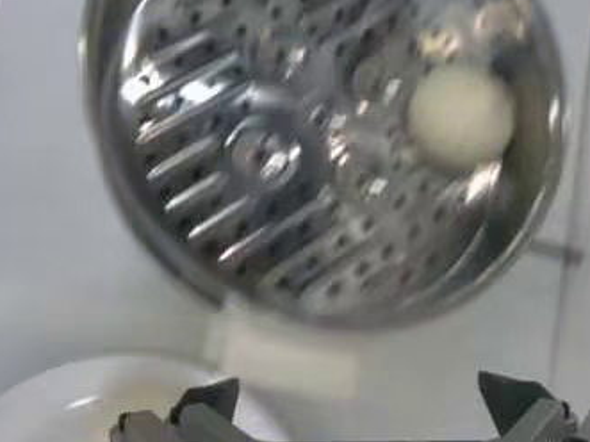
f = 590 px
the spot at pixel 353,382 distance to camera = 52.5 centimetres
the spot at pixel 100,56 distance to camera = 33.0 centimetres
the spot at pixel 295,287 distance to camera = 38.6 centimetres
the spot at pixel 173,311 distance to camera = 51.1 centimetres
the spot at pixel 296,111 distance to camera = 40.9 centimetres
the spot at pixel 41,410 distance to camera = 45.9 centimetres
